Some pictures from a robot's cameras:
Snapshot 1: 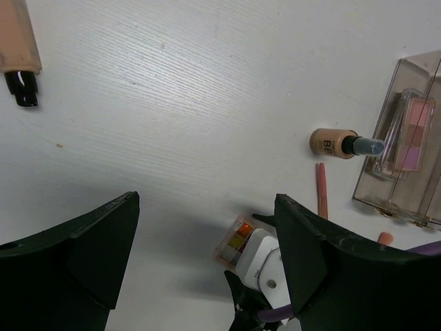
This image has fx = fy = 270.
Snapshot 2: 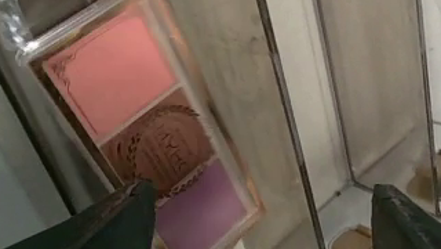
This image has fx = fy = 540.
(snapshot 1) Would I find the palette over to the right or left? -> Right.
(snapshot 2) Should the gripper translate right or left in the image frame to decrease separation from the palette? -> Left.
